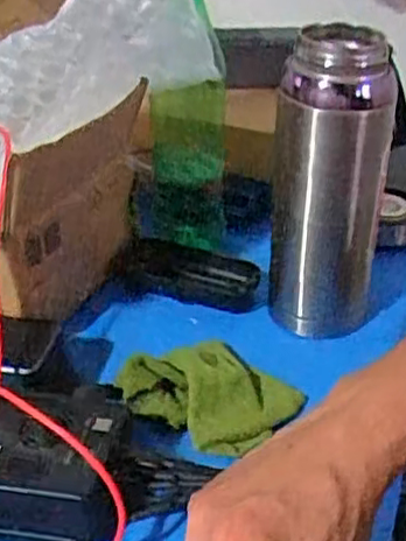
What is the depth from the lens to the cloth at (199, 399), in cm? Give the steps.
Opposite edges: (132, 354), (272, 433)
True span across the line of sight ~ 10.8 cm
Span in the image = sqrt((272 - 132)**2 + (433 - 354)**2) = 161 px
Focal length ~ 760 px
Distance = focal length * true span / span in the image = 760 * 10.8 / 161 = 51.0 cm
